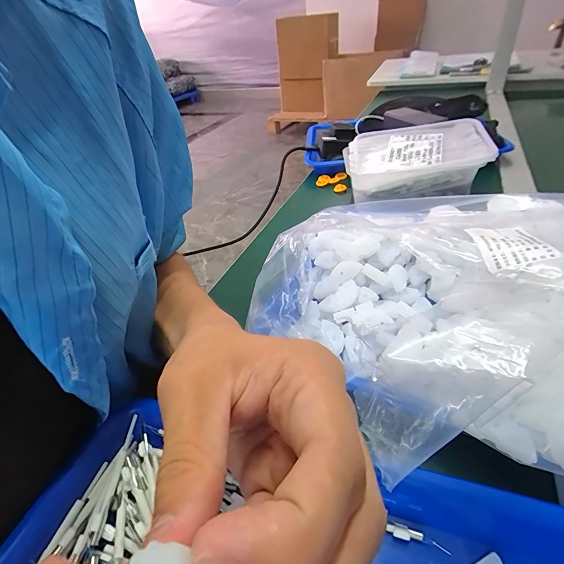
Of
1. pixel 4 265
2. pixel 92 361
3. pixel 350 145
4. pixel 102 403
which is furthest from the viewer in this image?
pixel 350 145

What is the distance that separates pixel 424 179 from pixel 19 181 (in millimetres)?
411

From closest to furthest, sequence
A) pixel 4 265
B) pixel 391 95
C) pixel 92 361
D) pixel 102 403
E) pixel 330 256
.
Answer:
pixel 4 265 → pixel 92 361 → pixel 102 403 → pixel 330 256 → pixel 391 95

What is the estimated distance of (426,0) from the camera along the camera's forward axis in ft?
6.326

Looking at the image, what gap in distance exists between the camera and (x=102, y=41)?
0.168 m

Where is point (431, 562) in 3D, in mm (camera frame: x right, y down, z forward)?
(74, 139, 169)

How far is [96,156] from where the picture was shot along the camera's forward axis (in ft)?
0.559

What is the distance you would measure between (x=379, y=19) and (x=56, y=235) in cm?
282.4

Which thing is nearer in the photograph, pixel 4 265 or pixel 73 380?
pixel 4 265

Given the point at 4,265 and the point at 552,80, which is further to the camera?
the point at 552,80

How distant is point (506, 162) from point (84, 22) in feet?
1.954

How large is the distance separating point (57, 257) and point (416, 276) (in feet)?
0.949

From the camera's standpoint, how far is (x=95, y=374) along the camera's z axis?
0.564ft

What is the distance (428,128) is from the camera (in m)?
0.490

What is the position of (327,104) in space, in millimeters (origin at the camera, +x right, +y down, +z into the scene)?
(343, -1345, 2574)

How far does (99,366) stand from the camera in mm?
172

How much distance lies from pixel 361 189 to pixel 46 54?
1.171 ft

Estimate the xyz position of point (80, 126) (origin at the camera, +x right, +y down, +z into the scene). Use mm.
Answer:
(-97, -75, 164)

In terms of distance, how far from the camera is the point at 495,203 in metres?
0.306

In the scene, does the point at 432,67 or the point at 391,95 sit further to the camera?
the point at 391,95

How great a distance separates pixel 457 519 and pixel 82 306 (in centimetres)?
21.4

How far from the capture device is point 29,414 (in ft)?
0.652

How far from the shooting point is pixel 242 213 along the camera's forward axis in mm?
2059
